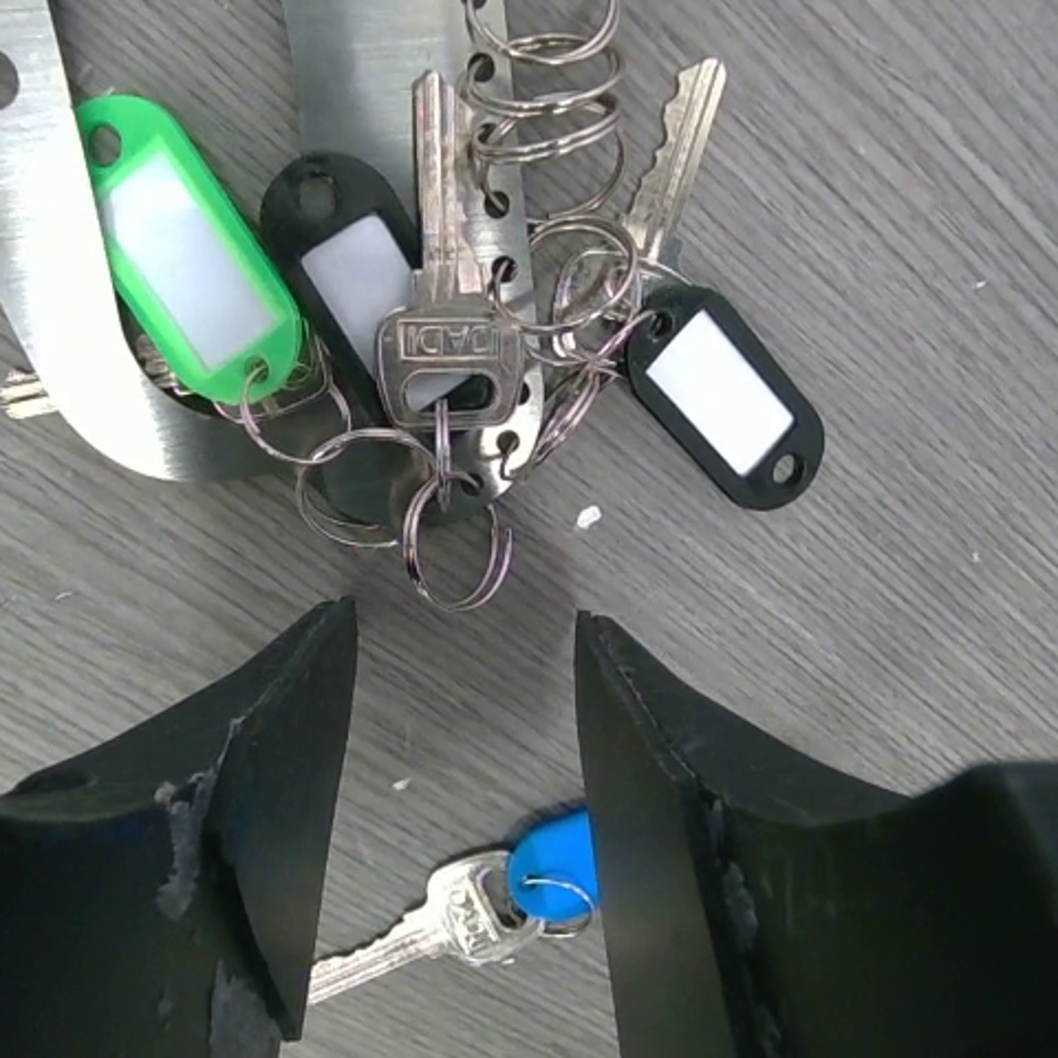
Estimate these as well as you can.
1. Which side of the silver key at 446,336 needs a block so the green tag at 197,281 can't slide sideways into it, left or right, from the camera's view?
Left
2. Putting the silver key at 446,336 and the green tag at 197,281 in a lunchbox without changing their sideways order in the image, on which side does the silver key at 446,336 end up: left or right?
Right
